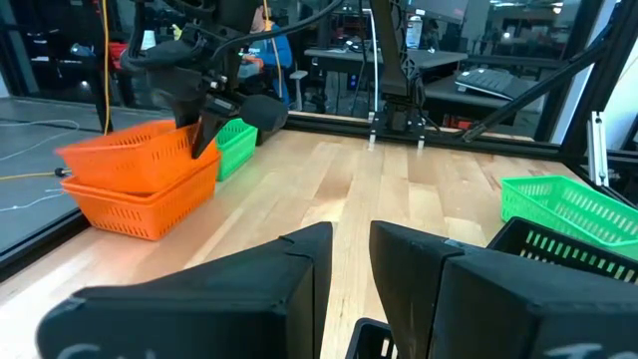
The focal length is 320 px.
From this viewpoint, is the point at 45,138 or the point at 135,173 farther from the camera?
the point at 45,138

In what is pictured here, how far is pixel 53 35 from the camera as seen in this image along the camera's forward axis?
242.8 centimetres

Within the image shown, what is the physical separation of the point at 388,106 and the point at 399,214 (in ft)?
1.07

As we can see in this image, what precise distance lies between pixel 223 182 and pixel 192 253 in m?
0.21

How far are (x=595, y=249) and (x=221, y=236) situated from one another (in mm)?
446

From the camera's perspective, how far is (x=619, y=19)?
620mm

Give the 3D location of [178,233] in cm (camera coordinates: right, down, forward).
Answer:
(-20.3, 7.4, 45.6)

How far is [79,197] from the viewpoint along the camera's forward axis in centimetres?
42.4

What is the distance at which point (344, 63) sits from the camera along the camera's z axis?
1.29 meters

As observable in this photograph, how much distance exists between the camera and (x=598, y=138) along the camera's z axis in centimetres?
64.7

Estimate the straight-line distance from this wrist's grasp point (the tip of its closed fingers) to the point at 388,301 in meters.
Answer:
0.03

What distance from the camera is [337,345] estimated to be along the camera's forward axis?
1.002 ft

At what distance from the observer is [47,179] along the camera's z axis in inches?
83.19

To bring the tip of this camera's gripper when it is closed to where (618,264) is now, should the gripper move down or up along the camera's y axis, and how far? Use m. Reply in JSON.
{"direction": "down", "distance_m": 0.066}

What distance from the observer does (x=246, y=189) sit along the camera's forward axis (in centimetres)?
58.7

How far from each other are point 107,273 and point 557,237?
518 millimetres

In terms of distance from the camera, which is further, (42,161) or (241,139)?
(42,161)

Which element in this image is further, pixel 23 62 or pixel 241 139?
pixel 23 62

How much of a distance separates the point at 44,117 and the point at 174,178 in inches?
140.17

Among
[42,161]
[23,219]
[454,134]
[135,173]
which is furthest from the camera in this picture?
[42,161]

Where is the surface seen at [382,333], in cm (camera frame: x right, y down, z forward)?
(4.1, 10.4, 21.9)

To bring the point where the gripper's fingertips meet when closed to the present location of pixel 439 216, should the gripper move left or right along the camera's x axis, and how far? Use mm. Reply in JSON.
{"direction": "right", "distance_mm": 182}

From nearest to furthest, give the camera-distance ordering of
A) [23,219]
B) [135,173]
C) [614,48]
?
1. [135,173]
2. [614,48]
3. [23,219]

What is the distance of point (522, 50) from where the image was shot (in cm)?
268.9

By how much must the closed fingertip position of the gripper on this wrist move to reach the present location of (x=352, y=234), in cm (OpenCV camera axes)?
(3.5, 5.9, 36.7)

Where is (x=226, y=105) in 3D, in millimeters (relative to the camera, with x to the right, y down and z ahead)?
(-108, -87, 366)

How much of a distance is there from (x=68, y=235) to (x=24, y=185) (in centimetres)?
219.6
